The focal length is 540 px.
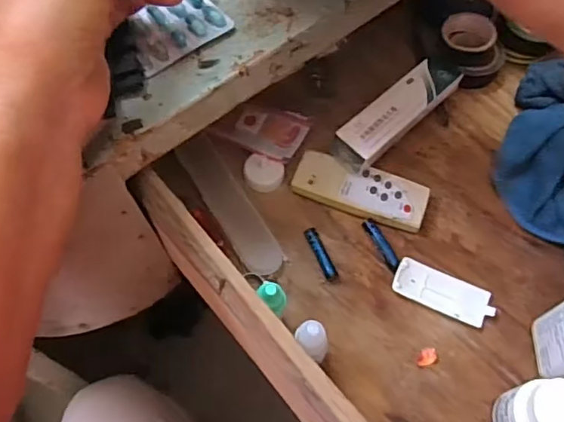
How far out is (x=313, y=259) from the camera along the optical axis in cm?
40.2

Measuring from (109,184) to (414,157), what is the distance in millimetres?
247

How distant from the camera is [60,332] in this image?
41.1 centimetres

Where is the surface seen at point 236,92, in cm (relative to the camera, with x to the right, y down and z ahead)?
(-2.8, -7.3, 33.3)

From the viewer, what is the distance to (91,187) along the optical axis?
301 mm

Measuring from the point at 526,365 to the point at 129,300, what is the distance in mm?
291

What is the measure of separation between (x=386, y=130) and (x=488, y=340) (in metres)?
0.169

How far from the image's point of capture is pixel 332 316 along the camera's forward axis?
0.387 metres

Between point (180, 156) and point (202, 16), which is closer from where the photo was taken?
point (202, 16)

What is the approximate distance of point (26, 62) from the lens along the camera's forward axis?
0.225 metres

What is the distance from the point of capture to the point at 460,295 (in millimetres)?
388

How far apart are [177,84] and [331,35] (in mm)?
108

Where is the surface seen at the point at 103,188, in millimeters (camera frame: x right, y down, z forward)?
(-100, -13, 308)

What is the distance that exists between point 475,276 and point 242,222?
17.8 centimetres

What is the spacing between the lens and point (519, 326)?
0.379 meters

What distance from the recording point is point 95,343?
0.993m

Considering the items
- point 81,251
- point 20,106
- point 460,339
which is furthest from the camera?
point 460,339

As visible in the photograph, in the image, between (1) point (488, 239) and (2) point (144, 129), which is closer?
(2) point (144, 129)

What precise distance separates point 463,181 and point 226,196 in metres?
0.190

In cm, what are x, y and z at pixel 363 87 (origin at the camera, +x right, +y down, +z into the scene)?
(7.1, -10.7, 46.7)

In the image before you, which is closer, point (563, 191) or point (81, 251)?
point (81, 251)

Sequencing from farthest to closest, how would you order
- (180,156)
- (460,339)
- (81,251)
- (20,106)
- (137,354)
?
1. (137,354)
2. (180,156)
3. (460,339)
4. (81,251)
5. (20,106)

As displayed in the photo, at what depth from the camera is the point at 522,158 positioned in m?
0.424
